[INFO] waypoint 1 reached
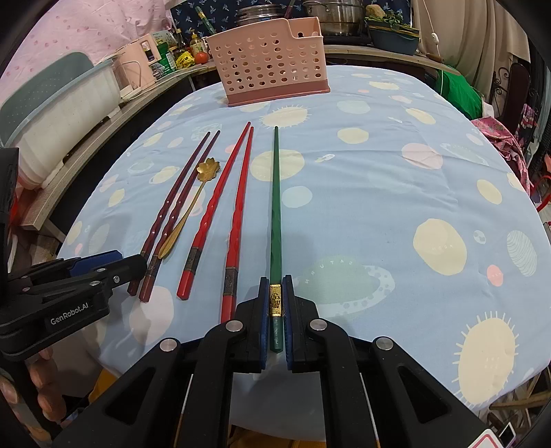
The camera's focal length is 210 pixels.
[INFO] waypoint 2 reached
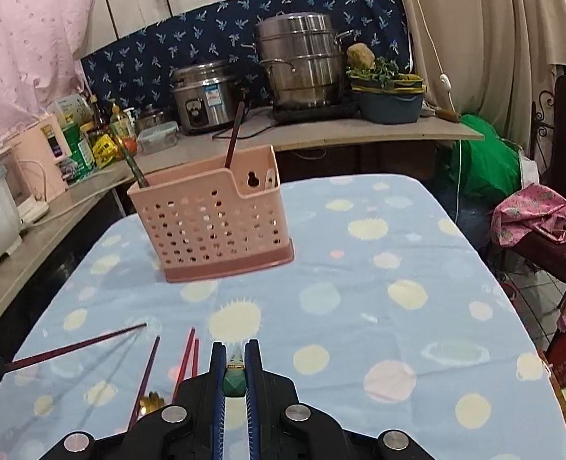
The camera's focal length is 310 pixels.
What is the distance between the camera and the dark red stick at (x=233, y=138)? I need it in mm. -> About 391 mm from the camera.
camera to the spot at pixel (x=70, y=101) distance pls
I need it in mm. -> Its depth is about 1083 mm.
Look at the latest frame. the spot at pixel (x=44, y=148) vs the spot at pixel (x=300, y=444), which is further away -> Probably the spot at pixel (x=44, y=148).
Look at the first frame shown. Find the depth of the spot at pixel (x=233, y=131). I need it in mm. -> Close to 263 mm.
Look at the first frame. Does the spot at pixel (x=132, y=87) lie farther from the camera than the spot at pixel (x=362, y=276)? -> yes
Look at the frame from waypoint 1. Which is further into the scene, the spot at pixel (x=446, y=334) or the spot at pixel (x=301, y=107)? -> The spot at pixel (x=301, y=107) is further away.
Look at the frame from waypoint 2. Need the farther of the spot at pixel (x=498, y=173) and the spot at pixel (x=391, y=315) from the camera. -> Probably the spot at pixel (x=498, y=173).
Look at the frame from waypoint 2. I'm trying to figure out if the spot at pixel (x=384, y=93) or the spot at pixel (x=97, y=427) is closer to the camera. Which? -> The spot at pixel (x=97, y=427) is in front.
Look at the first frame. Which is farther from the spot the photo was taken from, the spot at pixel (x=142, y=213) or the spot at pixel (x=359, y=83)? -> The spot at pixel (x=359, y=83), I'd say.
